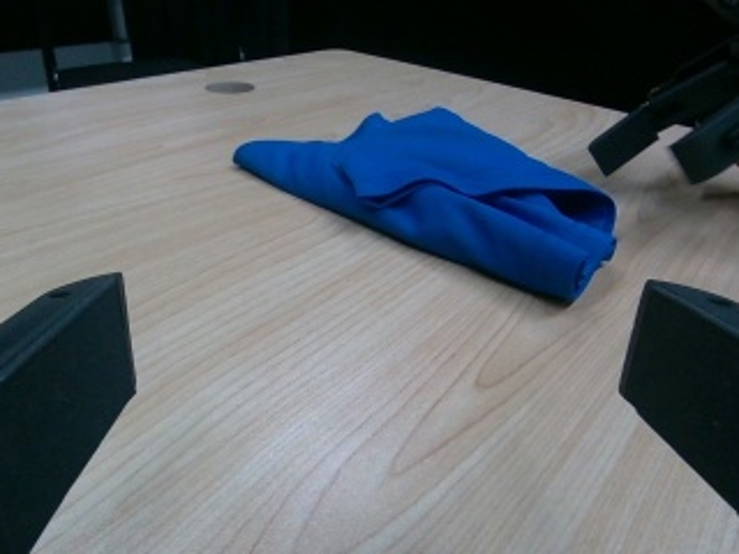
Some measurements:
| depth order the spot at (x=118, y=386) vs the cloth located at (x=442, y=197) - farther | The cloth located at (x=442, y=197). |
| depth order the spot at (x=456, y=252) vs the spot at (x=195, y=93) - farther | The spot at (x=195, y=93). |
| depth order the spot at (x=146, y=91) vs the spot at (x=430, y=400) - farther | The spot at (x=146, y=91). |
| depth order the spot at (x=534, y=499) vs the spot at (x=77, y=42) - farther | The spot at (x=77, y=42). |
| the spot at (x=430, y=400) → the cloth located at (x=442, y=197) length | 11cm. |
